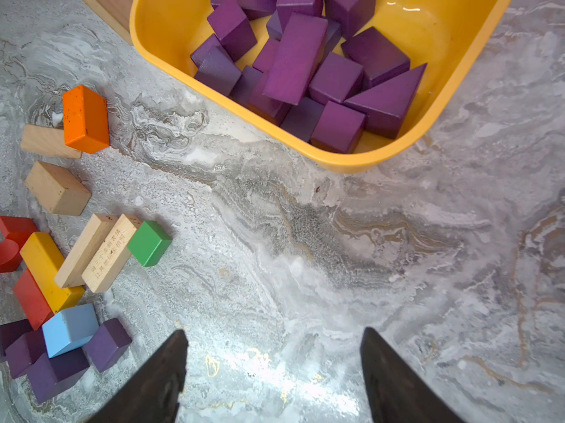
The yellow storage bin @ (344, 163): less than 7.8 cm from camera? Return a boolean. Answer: false
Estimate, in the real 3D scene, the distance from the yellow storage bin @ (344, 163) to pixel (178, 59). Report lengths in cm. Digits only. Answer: 20.1
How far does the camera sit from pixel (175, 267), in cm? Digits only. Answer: 22.4
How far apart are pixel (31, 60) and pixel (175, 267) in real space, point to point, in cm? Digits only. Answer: 37.0
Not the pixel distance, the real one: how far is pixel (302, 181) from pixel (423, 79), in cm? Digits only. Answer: 11.8
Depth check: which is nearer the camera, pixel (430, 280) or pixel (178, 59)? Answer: pixel (430, 280)
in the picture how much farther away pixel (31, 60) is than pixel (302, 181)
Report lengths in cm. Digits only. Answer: 10.9
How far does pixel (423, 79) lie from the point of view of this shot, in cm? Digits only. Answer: 19.0
